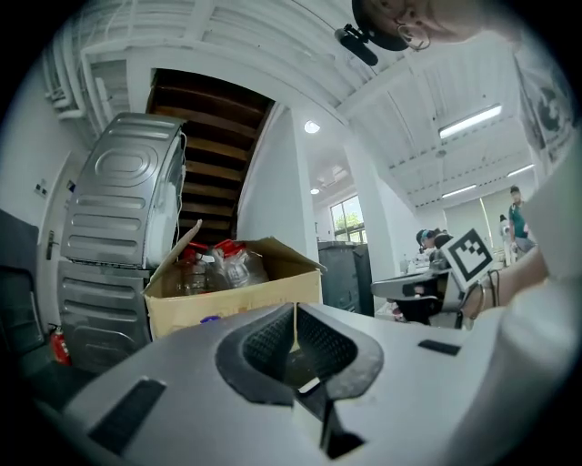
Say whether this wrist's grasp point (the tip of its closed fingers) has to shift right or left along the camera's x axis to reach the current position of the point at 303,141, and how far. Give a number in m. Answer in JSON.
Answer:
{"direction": "right", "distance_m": 0.090}

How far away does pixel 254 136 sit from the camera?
1.35 m

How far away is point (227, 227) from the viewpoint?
2.10 m

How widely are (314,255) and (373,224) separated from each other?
856 mm

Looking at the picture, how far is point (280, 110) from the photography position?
1.26 metres

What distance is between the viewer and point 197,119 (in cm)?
98.9

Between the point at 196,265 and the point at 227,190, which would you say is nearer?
the point at 196,265

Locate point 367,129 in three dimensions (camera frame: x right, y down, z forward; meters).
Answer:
(1.122, -1.529, 1.592)

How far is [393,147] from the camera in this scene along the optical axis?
73.85 inches

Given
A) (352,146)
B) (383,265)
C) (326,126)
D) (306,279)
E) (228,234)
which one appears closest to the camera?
(306,279)

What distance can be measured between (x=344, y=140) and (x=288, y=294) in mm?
1940

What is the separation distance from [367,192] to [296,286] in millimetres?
1361

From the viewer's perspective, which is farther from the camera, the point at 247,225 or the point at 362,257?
the point at 247,225

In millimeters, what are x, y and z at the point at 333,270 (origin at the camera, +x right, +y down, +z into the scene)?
(330, 304, 1049)

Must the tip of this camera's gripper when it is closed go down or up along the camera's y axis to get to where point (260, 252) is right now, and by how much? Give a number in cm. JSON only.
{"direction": "down", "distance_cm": 4.7}

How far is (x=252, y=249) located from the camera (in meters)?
0.66

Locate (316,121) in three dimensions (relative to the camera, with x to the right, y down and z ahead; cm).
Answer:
(27.2, -126.3, 129.1)

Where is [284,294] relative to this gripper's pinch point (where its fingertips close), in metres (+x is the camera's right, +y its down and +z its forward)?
(-0.031, 0.131, 0.279)

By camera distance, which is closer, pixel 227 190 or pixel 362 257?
pixel 362 257

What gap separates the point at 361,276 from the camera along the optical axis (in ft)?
4.33

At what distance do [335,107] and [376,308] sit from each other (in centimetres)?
229.7

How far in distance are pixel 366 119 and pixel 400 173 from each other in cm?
157.1

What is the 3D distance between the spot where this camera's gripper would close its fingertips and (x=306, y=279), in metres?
0.35

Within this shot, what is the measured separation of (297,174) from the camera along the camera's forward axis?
93.1cm

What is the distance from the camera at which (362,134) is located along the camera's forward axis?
1.57 m

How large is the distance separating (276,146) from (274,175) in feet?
1.08

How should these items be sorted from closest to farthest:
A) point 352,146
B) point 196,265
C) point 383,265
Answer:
point 196,265 → point 383,265 → point 352,146
